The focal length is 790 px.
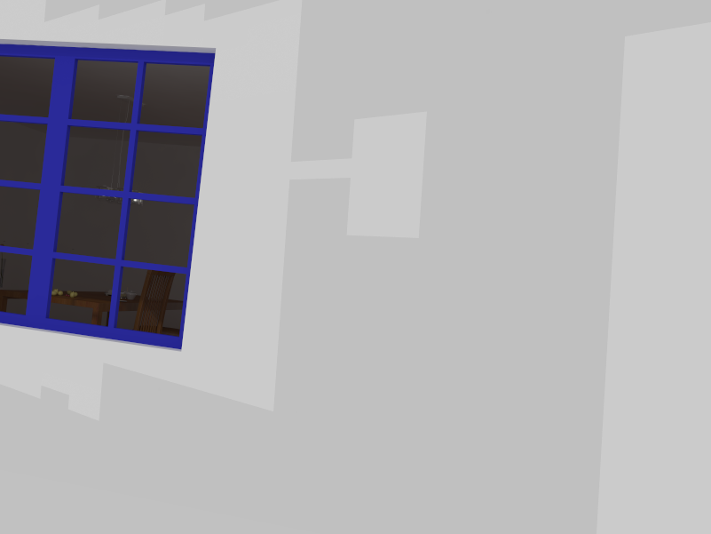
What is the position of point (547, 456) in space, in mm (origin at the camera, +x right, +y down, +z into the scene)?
(797, 788, 3295)

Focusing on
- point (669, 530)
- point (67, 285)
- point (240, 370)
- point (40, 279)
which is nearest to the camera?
point (669, 530)

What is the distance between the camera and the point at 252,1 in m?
3.65

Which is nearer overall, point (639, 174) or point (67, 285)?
point (639, 174)

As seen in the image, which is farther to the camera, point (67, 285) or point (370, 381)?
point (67, 285)

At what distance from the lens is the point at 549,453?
3294mm

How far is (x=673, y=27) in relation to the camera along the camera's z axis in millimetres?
3264

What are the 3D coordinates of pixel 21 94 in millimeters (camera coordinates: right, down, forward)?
(-3106, -1603, 7248)

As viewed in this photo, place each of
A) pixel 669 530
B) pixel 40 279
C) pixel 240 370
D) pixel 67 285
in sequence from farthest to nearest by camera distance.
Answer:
pixel 67 285, pixel 40 279, pixel 240 370, pixel 669 530

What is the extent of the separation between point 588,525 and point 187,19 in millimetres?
2873

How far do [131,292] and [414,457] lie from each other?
4183 mm

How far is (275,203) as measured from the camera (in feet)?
11.8

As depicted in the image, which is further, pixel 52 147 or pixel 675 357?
pixel 52 147

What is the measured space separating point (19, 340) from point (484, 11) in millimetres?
2688

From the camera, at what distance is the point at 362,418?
3.46 m

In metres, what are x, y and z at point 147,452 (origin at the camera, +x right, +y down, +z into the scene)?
(-0.98, 0.88, 3.67)

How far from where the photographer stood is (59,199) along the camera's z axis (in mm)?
3922

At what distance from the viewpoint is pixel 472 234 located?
3398mm

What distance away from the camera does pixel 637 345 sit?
3.24 m

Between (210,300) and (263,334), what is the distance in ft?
0.98

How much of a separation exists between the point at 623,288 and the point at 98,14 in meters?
2.75

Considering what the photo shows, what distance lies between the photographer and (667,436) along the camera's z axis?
126 inches

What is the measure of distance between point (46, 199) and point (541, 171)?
7.93 ft
